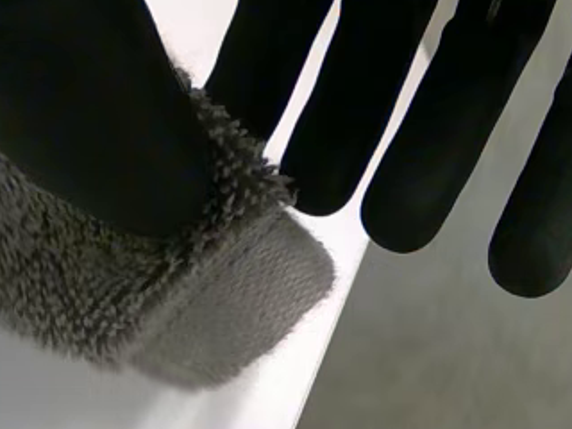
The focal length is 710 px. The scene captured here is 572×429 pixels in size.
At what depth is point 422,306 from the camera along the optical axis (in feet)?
2.519

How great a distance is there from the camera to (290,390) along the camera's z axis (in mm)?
272

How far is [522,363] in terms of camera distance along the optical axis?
75.1cm

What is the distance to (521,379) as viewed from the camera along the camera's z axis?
76.2cm

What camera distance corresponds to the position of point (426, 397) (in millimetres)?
822

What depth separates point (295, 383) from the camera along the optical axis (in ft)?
0.905
